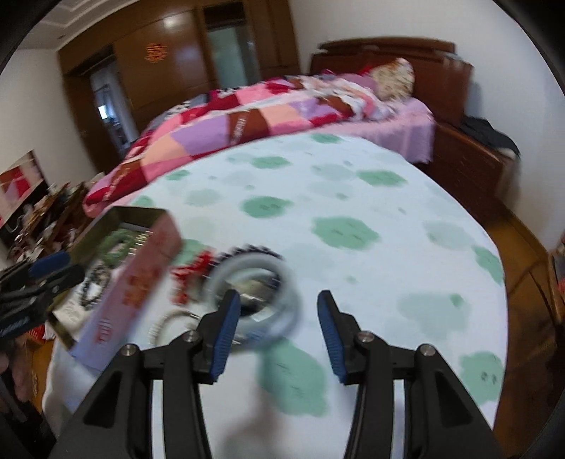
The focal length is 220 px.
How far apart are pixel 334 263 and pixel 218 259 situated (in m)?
0.115

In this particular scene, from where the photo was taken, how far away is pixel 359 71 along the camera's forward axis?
4.530 feet

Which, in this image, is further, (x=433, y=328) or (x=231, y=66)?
(x=231, y=66)

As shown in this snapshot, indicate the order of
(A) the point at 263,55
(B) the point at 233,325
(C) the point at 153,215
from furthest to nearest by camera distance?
1. (A) the point at 263,55
2. (C) the point at 153,215
3. (B) the point at 233,325

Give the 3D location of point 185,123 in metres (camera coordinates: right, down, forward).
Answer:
(-0.452, -0.587, 0.901)

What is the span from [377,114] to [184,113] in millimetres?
1034

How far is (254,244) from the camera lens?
0.232m

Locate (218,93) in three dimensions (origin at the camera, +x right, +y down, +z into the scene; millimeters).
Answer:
(-553, -1420, 1676)

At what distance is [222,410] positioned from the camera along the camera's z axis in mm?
117

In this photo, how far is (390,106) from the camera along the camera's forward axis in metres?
0.957

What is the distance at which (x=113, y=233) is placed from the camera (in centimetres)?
26.4

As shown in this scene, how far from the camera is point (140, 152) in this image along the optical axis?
95.3 cm

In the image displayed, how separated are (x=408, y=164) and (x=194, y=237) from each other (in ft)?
1.115

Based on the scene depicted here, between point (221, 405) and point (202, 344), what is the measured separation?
0.093 meters

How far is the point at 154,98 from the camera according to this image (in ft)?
7.315

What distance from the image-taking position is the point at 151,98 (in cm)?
221.0

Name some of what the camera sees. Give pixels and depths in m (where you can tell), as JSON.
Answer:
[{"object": "pale bangle", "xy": [247, 262]}, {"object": "tabletop", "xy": [352, 197], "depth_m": 0.254}]

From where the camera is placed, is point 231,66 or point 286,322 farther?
point 231,66
